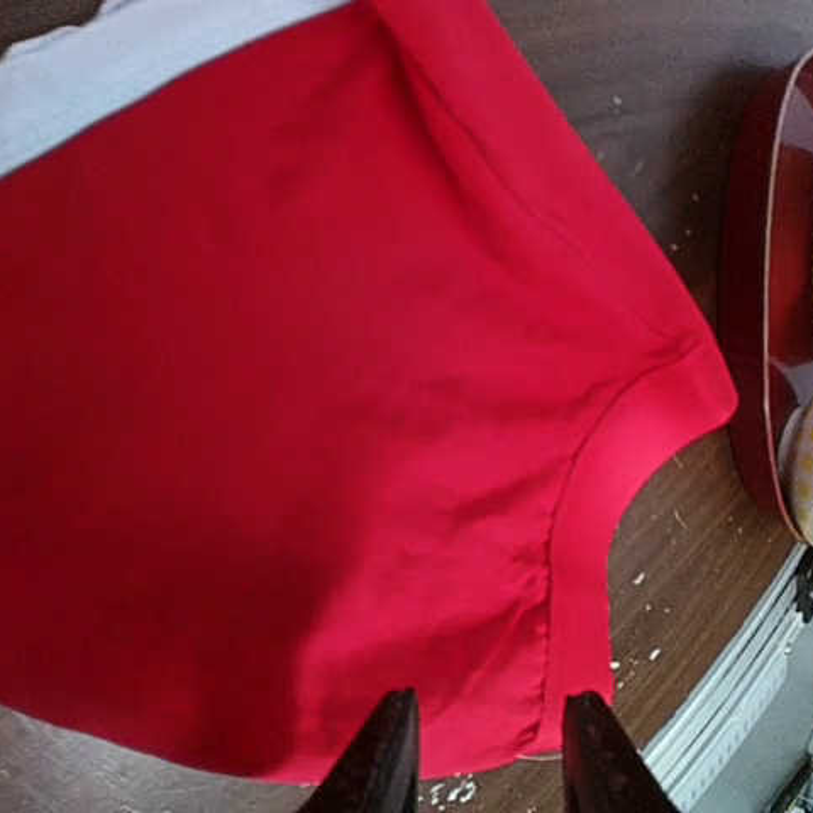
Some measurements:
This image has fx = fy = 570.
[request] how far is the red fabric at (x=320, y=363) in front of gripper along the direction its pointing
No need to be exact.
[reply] 5 cm
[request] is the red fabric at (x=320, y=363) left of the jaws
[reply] yes
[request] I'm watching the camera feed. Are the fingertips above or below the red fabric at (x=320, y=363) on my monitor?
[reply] below
